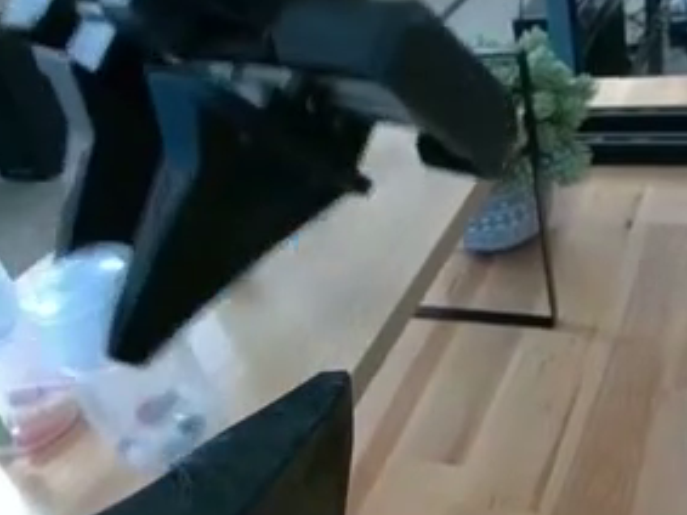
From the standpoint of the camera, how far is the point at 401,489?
15.96 inches

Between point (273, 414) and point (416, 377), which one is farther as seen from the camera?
point (416, 377)

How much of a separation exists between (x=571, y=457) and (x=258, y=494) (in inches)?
13.85

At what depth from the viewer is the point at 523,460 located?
397 millimetres

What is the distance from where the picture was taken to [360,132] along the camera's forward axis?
0.23 meters

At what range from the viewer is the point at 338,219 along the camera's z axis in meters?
0.36

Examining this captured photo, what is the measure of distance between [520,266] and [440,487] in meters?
0.20

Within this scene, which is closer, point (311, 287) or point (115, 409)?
point (115, 409)

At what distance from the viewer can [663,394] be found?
0.41 m

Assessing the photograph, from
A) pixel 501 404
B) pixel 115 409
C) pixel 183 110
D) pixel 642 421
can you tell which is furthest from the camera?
pixel 501 404

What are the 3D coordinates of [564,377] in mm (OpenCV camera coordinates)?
(128, 70, 440)

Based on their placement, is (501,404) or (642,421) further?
(501,404)

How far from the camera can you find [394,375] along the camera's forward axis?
485mm

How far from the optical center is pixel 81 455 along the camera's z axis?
0.874ft

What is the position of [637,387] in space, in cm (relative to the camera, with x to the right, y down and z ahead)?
(16.3, 7.2, 41.7)

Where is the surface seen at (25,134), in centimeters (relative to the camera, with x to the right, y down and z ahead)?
(-116.8, -45.6, 316.7)

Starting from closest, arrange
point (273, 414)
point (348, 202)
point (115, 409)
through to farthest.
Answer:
point (273, 414), point (115, 409), point (348, 202)

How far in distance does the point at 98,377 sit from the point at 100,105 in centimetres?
7.9

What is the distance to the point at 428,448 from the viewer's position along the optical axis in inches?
16.74

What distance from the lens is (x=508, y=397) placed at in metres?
0.44

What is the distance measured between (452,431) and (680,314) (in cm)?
16.0

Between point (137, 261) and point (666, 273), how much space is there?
38.5 centimetres

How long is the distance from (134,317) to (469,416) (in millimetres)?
261
